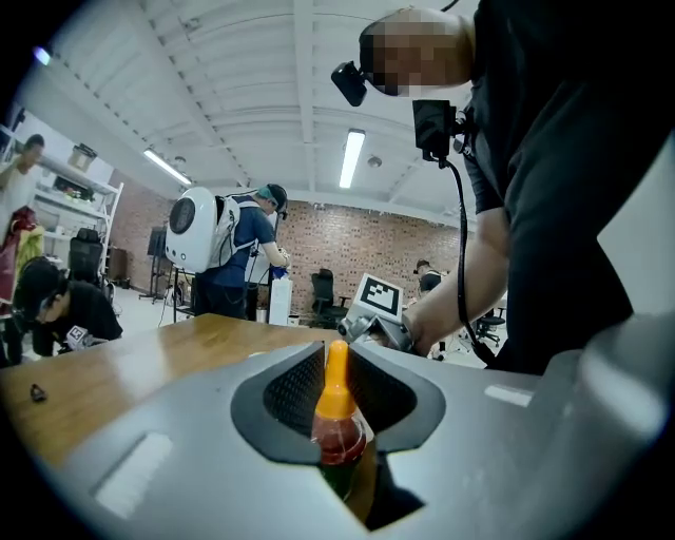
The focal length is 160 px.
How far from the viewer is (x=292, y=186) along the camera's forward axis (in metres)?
3.296

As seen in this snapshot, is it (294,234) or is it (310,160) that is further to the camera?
(294,234)

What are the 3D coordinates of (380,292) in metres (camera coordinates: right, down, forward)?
(0.059, 0.035, 0.214)

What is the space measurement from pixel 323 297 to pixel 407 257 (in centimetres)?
210.5

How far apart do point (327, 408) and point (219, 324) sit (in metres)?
0.650

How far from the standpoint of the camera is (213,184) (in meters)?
3.034

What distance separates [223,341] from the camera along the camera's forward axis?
40.8cm

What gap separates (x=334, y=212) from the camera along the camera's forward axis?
3340 millimetres

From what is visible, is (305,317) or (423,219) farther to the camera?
(423,219)

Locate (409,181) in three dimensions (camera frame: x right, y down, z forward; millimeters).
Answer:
(1393, -1652, 2698)

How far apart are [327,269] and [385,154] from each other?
2.358 m

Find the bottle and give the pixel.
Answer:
(340, 435)

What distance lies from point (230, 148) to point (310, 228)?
85.96 inches

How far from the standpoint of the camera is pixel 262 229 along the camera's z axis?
866 millimetres

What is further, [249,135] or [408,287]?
[408,287]

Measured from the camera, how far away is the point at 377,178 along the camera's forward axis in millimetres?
2950

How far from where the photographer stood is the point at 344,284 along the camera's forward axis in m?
3.221

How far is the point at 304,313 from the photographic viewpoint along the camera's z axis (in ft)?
10.029
